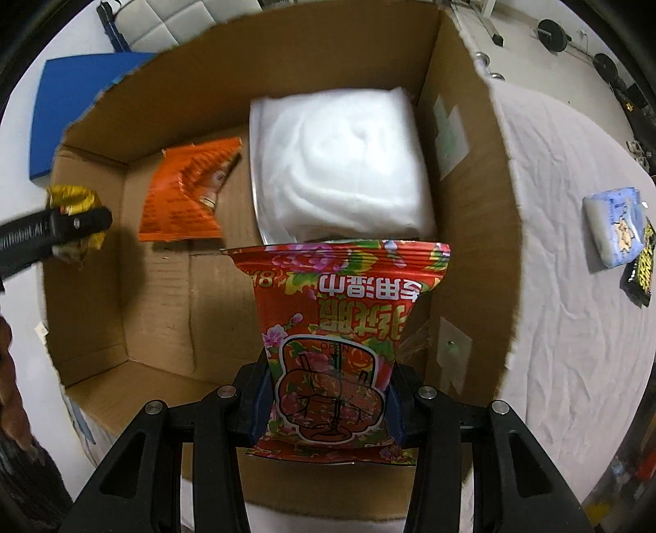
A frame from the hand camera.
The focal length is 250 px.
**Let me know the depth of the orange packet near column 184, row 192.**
14.3 cm

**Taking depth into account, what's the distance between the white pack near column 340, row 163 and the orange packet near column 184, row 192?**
10.6 cm

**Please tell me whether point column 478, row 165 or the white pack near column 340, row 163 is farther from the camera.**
the white pack near column 340, row 163

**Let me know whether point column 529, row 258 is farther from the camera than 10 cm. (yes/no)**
no

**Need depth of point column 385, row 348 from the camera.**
8.2 cm

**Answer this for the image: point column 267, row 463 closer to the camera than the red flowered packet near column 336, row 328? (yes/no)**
no

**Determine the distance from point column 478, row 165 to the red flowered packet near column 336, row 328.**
8.7 cm

